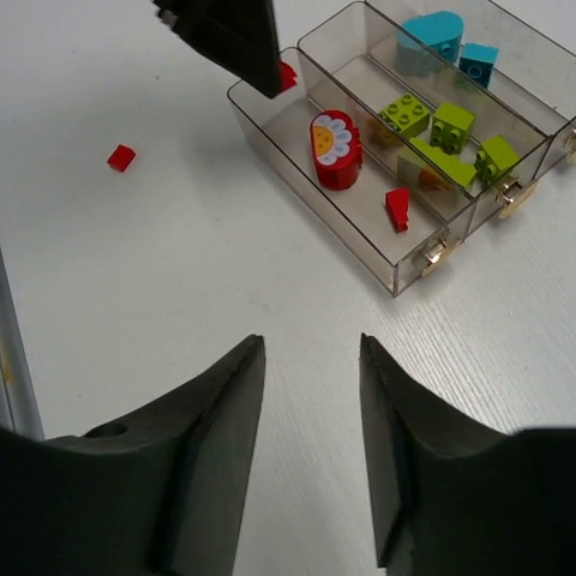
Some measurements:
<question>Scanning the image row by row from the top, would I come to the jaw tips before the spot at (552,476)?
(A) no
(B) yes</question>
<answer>(B) yes</answer>
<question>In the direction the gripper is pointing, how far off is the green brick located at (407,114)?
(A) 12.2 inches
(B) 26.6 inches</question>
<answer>(A) 12.2 inches</answer>
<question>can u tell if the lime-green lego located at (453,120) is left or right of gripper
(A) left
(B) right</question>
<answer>(B) right</answer>
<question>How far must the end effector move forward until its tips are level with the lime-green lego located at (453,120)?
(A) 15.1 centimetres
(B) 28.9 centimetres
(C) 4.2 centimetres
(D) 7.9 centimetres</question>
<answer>(B) 28.9 centimetres</answer>
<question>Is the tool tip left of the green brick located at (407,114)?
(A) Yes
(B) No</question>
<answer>(A) Yes</answer>
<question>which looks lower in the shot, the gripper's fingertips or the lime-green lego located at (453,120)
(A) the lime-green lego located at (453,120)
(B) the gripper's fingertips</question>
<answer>(B) the gripper's fingertips</answer>
